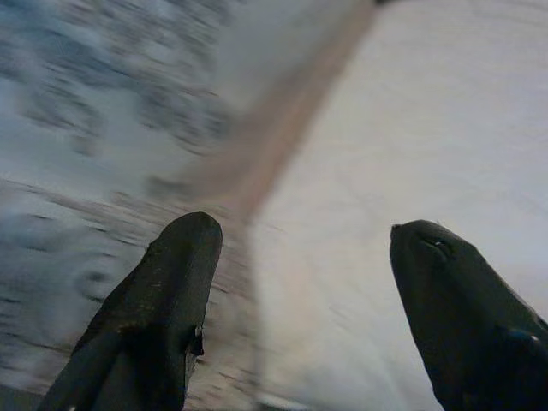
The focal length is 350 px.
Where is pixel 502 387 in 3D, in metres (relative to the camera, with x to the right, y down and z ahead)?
(0.038, 0.031, 0.059)

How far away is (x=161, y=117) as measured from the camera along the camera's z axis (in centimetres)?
36.7

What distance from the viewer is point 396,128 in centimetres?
50.3

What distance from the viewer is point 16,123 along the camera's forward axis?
0.848 ft

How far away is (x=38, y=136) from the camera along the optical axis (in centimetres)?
26.9

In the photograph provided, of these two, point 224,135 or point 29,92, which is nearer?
point 29,92

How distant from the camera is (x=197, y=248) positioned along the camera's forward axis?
0.263ft

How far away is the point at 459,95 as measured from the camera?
1.753 feet

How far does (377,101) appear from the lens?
57.7 cm

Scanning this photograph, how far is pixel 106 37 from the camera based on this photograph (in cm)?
32.2

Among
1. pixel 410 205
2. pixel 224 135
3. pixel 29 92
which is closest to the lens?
pixel 29 92

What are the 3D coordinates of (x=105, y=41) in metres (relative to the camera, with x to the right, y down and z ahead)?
(-0.159, -0.153, 0.321)

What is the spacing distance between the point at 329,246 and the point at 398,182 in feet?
0.411

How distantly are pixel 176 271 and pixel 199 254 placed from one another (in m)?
0.011

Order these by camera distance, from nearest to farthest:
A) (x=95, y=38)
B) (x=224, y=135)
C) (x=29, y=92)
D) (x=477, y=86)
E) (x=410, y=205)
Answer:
(x=29, y=92) → (x=95, y=38) → (x=410, y=205) → (x=224, y=135) → (x=477, y=86)

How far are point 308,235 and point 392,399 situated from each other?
174 mm

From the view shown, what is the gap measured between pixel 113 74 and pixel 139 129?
54 millimetres

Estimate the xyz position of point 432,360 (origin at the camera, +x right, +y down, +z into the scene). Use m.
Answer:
(0.034, 0.034, 0.076)

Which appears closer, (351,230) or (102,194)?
(102,194)

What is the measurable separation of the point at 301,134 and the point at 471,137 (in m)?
0.235

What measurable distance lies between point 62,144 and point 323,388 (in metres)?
0.294

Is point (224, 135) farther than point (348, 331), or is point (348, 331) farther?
point (224, 135)

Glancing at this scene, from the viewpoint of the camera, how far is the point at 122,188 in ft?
1.029
